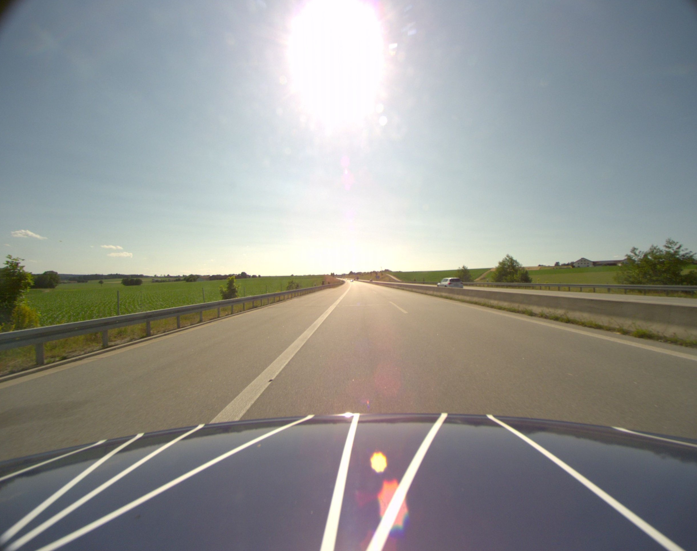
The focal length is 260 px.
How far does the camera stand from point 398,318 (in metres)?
10.5

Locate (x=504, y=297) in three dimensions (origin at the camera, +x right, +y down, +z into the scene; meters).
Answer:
(7.39, 1.07, 11.96)

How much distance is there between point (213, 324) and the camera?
11007 millimetres

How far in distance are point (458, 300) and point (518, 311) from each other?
6355mm

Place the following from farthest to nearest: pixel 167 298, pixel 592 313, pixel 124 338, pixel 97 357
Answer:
pixel 167 298 > pixel 124 338 > pixel 592 313 > pixel 97 357

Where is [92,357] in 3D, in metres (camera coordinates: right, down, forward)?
(-6.13, 1.96, 6.35)

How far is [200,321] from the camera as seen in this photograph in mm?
10599

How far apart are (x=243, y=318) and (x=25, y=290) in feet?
24.3

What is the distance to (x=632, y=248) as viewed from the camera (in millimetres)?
23651

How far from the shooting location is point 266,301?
19.6 metres

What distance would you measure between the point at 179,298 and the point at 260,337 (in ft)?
256

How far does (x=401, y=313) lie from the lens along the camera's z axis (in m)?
12.3

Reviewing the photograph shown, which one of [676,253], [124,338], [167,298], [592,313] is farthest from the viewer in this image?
[167,298]

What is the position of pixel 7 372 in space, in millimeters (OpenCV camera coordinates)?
(-6754, 1928, 5308)

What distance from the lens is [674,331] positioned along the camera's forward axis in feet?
17.5

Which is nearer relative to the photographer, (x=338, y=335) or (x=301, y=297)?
(x=338, y=335)

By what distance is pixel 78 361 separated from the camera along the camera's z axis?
6067 millimetres

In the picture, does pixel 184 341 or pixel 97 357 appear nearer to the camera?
pixel 97 357

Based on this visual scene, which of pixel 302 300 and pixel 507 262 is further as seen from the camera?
pixel 507 262

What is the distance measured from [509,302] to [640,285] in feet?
70.0

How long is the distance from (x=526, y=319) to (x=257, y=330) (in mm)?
9891

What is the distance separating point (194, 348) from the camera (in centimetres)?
692

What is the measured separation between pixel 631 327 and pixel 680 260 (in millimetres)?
24429
